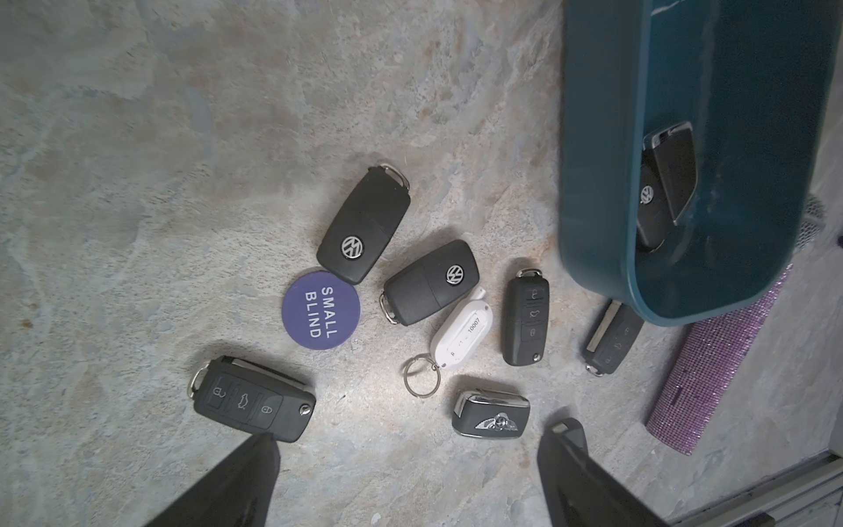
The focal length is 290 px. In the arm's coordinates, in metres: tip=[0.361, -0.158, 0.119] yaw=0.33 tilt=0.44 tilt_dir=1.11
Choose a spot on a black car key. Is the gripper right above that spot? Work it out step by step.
Black car key: pixel (370, 214)
Where the gripper would land: (359, 330)
Error right in the picture ≈ 0.005 m
Error up in the picture ≈ 0.069 m
Picture right, in the arm's axes = (cos(yaw), sin(yaw)) = (cos(0.33), sin(0.33)) = (0.946, 0.324)
Picture up, in the arm's axes = (-sin(yaw), cos(yaw)) = (-0.324, 0.946)
Move = error right · picture right + error up · picture up = 0.005 · (0.946, 0.324) + 0.069 · (-0.324, 0.946) = (-0.018, 0.067) m
Target = tip + move = (0.361, -0.158) + (-0.018, 0.067) = (0.343, -0.091) m
Distance to move = √((-0.018)² + 0.067²) = 0.069 m
Lined up (within 0.02 m)? 0.069 ≥ 0.02, so no
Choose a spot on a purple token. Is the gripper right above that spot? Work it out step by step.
Purple token: pixel (320, 308)
Where the gripper would land: (359, 330)
Error right in the picture ≈ -0.024 m
Error up in the picture ≈ 0.017 m
Picture right, in the arm's axes = (cos(yaw), sin(yaw)) = (cos(0.33), sin(0.33)) = (0.946, 0.324)
Picture up, in the arm's axes = (-sin(yaw), cos(yaw)) = (-0.324, 0.946)
Move = error right · picture right + error up · picture up = -0.024 · (0.946, 0.324) + 0.017 · (-0.324, 0.946) = (-0.028, 0.008) m
Target = tip + move = (0.361, -0.158) + (-0.028, 0.008) = (0.333, -0.150) m
Distance to move = √((-0.028)² + 0.008²) = 0.029 m
Lined up (within 0.02 m)? 0.029 ≥ 0.02, so no
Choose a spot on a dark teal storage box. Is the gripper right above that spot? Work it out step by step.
Dark teal storage box: pixel (730, 66)
Where the gripper would land: (359, 330)
Error right in the picture ≈ 0.288 m
Error up in the picture ≈ 0.177 m
Picture right, in the arm's axes = (cos(yaw), sin(yaw)) = (cos(0.33), sin(0.33)) = (0.946, 0.324)
Picture up, in the arm's axes = (-sin(yaw), cos(yaw)) = (-0.324, 0.946)
Move = error right · picture right + error up · picture up = 0.288 · (0.946, 0.324) + 0.177 · (-0.324, 0.946) = (0.215, 0.261) m
Target = tip + move = (0.361, -0.158) + (0.215, 0.261) = (0.576, 0.103) m
Distance to move = √(0.215² + 0.261²) = 0.338 m
Lined up (within 0.02 m)? 0.338 ≥ 0.02, so no
